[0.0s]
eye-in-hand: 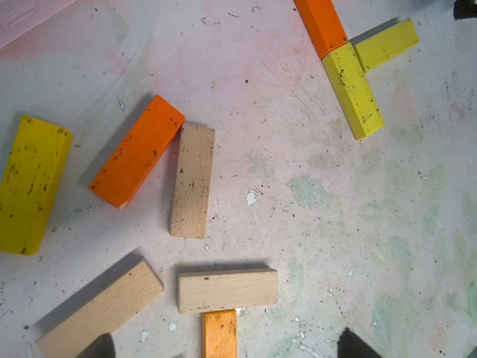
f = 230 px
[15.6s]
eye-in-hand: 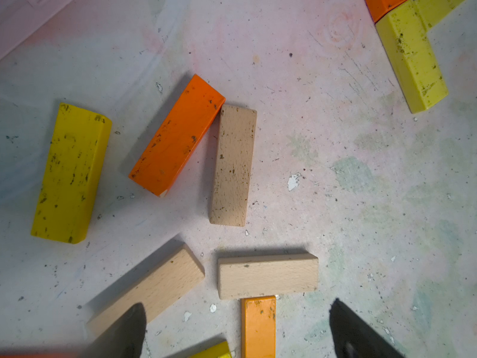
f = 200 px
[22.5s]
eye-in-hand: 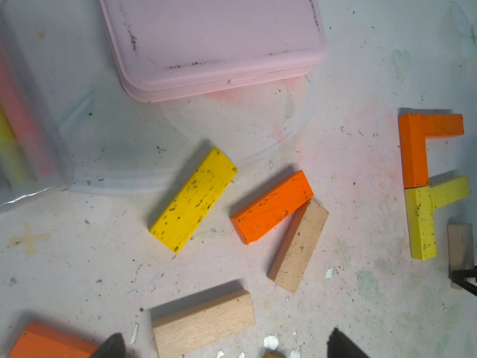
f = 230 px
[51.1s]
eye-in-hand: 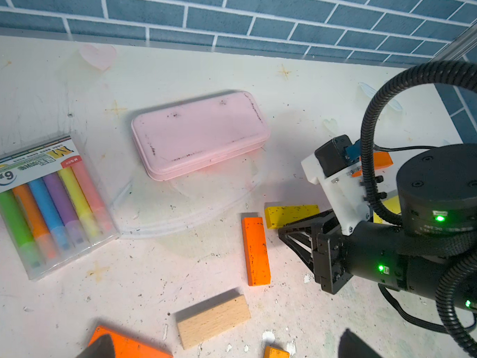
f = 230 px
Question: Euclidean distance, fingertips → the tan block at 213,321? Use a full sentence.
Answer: The tan block at 213,321 lies roughly 20.3 cm from the fingertips.

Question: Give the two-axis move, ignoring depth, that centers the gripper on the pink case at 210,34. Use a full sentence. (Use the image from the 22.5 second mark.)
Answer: The gripper is lined up with the pink case at 210,34 once it moves 1.3 cm left and 11.6 cm up.

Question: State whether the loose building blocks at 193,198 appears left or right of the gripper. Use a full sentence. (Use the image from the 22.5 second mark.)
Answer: The loose building blocks at 193,198 lies to the gripper's left.

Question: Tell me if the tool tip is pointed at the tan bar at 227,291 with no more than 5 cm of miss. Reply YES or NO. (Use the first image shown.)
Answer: NO

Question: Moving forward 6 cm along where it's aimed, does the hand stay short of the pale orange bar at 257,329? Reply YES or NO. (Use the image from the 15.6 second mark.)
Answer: NO

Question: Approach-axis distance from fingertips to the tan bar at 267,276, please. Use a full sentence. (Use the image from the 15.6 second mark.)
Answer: The remaining forward travel before the fingers are even with the tan bar at 267,276 is 6.0 cm.

